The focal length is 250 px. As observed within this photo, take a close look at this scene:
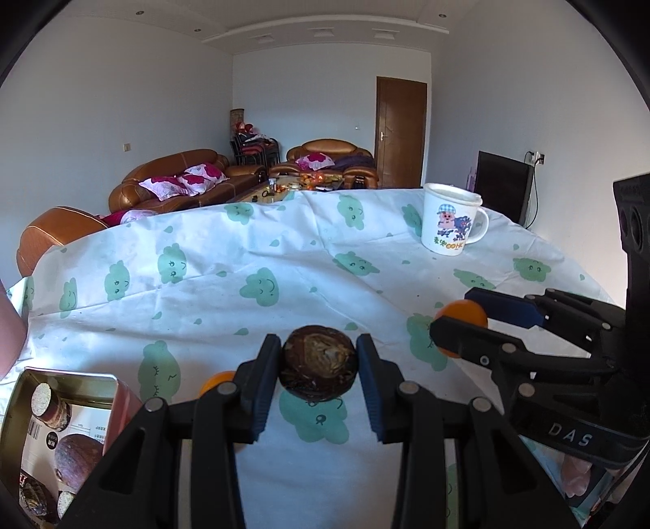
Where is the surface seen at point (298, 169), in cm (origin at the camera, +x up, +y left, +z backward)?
(149.5, 26.9, -317.1)

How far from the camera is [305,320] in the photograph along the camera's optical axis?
0.23 metres

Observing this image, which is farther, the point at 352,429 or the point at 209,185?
the point at 209,185

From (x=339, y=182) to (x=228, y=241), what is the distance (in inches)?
85.93

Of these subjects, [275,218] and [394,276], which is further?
[275,218]

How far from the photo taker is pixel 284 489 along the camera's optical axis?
4.13 inches

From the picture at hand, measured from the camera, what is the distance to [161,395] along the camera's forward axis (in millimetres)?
150

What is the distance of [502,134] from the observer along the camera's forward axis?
156.3 centimetres

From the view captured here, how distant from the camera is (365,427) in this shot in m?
0.14

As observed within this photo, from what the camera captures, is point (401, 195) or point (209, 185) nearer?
point (401, 195)

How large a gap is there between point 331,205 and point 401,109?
4.22 meters

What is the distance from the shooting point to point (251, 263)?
12.24 inches

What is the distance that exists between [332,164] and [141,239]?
10.991ft

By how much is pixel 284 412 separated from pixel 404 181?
4482 millimetres

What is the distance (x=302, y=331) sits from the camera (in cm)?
11.3

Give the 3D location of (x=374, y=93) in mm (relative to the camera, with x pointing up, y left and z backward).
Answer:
(3071, -936, -3218)

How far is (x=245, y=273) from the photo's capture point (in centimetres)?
30.0
